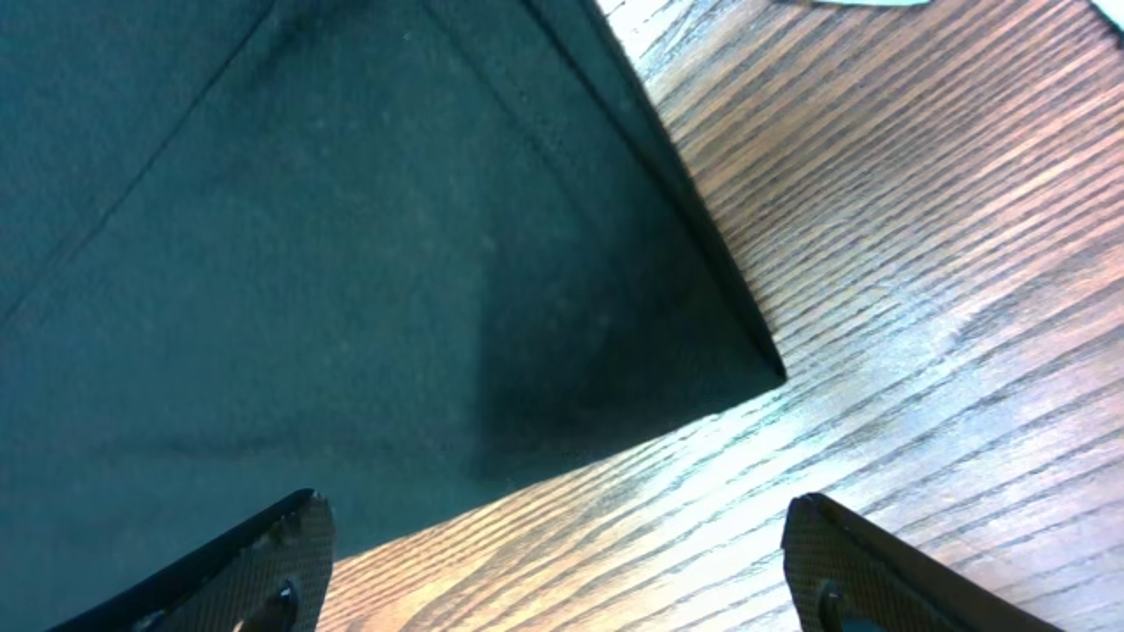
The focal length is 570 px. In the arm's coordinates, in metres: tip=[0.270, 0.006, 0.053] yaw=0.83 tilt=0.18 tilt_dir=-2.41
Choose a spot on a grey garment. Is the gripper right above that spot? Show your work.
Grey garment: at (373, 301)
Spot straight below the gripper: (600, 352)
Gap right in the image ≈ -0.064 m
Gap up in the image ≈ 0.009 m
Image right, in the arm's axes = (cos(yaw), sin(yaw)) = (cos(0.83), sin(0.83)) = (0.675, 0.738)
Image up, in the arm's axes = (-sin(yaw), cos(yaw)) = (-0.738, 0.675)
Move = gap right × image right + gap up × image up = -0.064 × (0.675, 0.738) + 0.009 × (-0.738, 0.675) = (-0.050, -0.041) m
Goal = tip + move = (0.270, 0.006) + (-0.050, -0.041) = (0.220, -0.035) m
Length of the move = √((-0.050)² + (-0.041)²) = 0.065 m
Lined up (within 0.02 m)? 0.065 ≥ 0.02, so no
